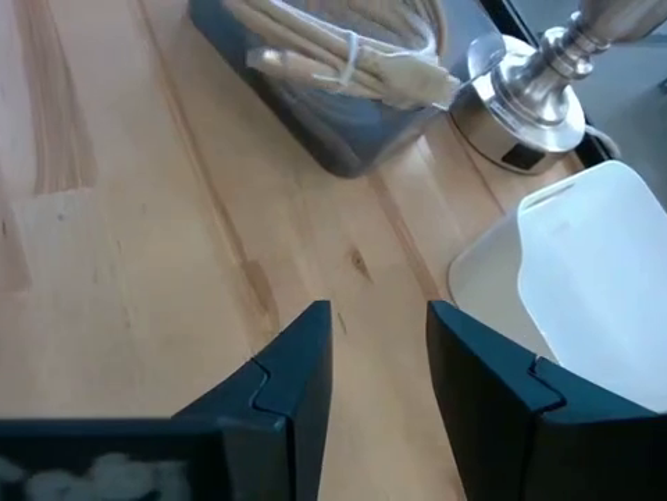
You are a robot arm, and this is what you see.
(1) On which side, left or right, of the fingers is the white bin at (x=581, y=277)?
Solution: right
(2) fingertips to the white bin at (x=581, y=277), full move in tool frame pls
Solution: right by 0.174 meters, down by 0.091 meters, forward by 0.229 meters
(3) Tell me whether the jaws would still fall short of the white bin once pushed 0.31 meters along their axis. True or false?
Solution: false
